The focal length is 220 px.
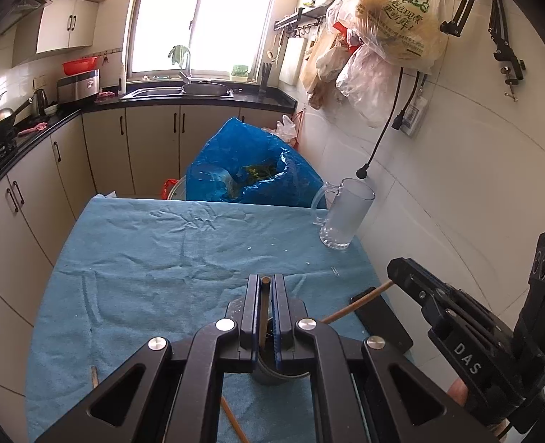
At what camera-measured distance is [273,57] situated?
4.384 feet

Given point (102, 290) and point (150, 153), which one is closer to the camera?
point (102, 290)

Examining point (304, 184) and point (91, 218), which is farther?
point (304, 184)

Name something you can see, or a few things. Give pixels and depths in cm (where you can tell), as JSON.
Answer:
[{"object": "wrinkled blue cloth", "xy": [153, 256], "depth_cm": 37.1}, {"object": "chopstick", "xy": [263, 313]}]

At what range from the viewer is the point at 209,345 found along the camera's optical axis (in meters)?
0.065

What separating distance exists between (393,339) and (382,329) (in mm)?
32

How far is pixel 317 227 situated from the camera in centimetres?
54.6

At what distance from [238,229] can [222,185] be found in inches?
11.63

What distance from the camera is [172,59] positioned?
1136 mm

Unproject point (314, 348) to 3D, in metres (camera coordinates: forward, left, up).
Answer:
(0.067, -0.015, -0.044)

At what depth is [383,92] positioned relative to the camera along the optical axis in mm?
499

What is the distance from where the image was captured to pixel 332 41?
2.098ft

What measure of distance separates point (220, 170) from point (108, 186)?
123.0 centimetres

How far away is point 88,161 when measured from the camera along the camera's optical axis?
3.736ft

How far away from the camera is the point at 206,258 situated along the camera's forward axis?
402mm

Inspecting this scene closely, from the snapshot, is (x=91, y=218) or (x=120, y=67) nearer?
(x=91, y=218)

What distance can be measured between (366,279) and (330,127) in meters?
0.696

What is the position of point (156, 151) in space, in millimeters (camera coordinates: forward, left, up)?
(1261, 757, 463)
